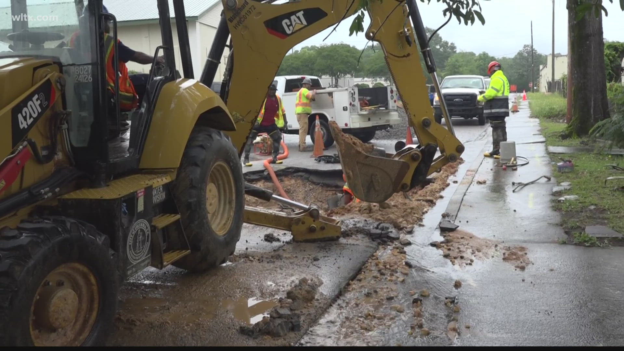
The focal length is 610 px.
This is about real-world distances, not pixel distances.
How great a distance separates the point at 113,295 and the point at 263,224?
9.91ft

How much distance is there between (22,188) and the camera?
372 cm

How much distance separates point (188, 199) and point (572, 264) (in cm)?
387

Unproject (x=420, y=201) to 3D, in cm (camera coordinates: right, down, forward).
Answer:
(169, 40, 945)

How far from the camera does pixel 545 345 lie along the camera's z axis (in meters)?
4.23

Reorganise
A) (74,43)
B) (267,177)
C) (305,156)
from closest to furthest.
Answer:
(74,43)
(267,177)
(305,156)

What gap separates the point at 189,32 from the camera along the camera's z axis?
21.6ft

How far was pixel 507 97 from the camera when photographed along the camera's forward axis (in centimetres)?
1397

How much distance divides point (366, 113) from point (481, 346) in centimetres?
1352

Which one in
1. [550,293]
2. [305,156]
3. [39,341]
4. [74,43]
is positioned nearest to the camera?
[39,341]

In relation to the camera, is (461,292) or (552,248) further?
(552,248)

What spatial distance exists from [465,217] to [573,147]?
737cm

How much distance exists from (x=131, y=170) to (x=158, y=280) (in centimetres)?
134

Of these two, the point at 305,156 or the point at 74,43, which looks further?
the point at 305,156

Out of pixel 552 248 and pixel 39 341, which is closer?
pixel 39 341

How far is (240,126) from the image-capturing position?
22.7 feet

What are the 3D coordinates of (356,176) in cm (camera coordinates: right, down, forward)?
(53, 2, 726)

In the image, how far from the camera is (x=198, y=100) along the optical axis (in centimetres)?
532

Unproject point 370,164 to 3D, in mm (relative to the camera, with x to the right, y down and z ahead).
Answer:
(688, -128, 7137)

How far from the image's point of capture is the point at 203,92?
217 inches

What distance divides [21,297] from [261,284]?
100 inches

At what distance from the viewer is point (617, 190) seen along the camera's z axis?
29.7ft

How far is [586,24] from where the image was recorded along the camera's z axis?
1552cm
